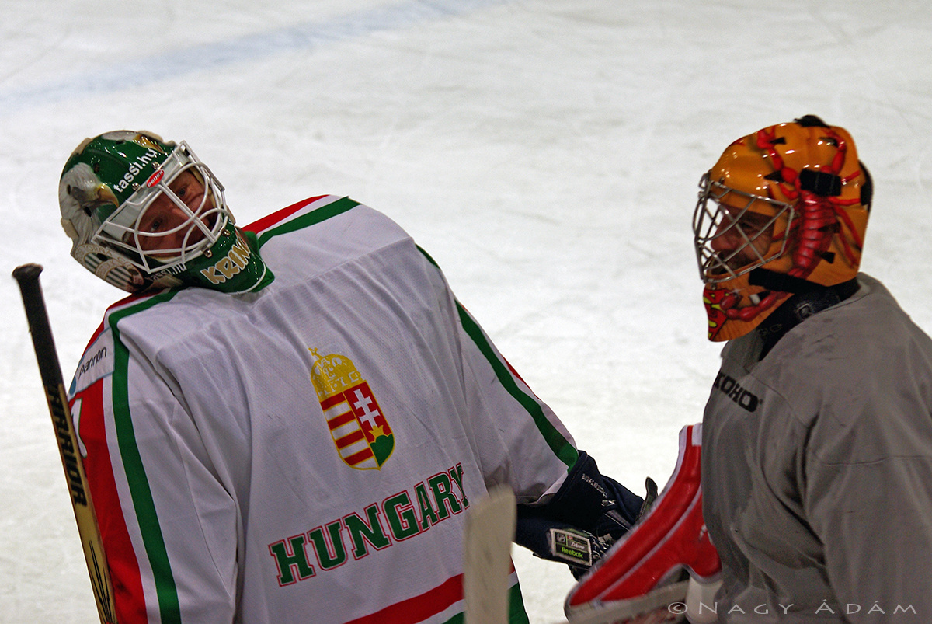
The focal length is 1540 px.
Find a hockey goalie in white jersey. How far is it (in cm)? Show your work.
Location: (297, 406)
Opposite edges: (60, 196), (582, 569)
Size in pixels = √((582 - 60)² + (569 - 196)²) = 642 px
Physical size ≈ 86.6 cm
Distance = focal length × physical size / size in pixels = 1540 × 86.6 / 642 = 207.7 cm
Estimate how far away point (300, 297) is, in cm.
212.4
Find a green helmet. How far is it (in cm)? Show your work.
Location: (154, 217)
Opposite edges: (66, 164), (266, 284)
Size in pixels = √((266 - 66)² + (284 - 164)²) = 233 px
Physical size ≈ 31.5 cm
Distance = focal length × physical size / size in pixels = 1540 × 31.5 / 233 = 208.2 cm
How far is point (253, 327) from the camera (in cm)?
207.1
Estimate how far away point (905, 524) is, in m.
1.761
